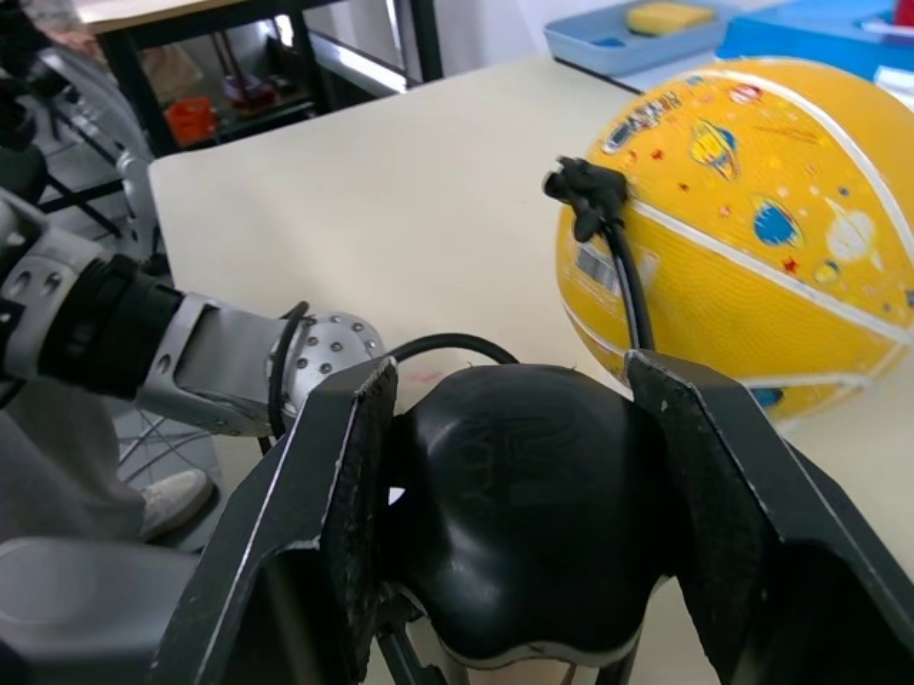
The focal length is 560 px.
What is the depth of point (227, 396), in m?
0.26
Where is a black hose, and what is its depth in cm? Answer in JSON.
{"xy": [410, 350], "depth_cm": 21.0}
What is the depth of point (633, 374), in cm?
9.4
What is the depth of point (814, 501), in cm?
6.0
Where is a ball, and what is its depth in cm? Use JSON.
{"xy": [769, 210], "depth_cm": 20.1}
